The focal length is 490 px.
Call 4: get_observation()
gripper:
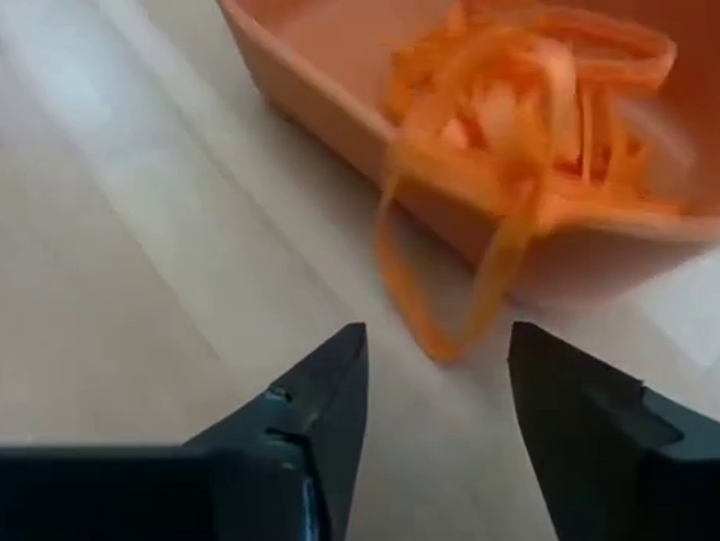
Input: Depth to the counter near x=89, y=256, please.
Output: 145mm.
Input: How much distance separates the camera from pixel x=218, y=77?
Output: 175mm.
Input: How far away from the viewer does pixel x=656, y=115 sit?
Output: 149mm.
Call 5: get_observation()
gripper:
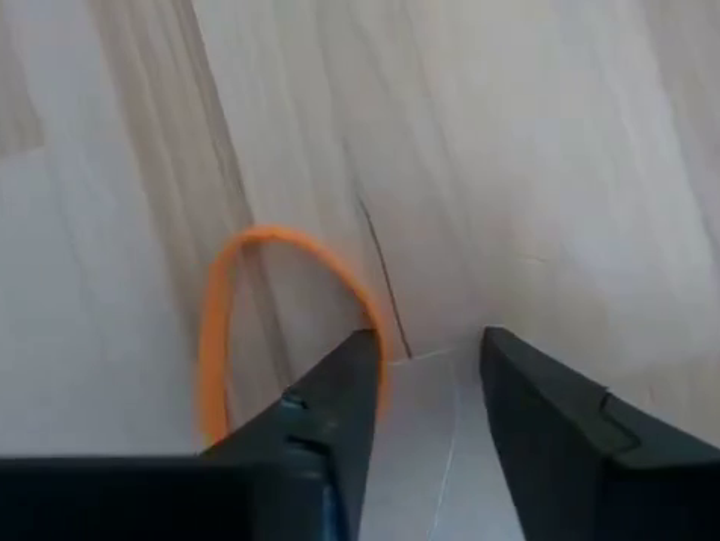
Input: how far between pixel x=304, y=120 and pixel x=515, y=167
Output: 46mm.
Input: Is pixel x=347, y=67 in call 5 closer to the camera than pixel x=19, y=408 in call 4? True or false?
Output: True.
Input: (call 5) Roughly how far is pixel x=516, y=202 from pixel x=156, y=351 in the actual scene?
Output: 88mm.
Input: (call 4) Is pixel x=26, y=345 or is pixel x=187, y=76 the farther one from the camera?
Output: Pixel x=187, y=76.
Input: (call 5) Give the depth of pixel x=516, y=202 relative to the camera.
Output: 99mm.
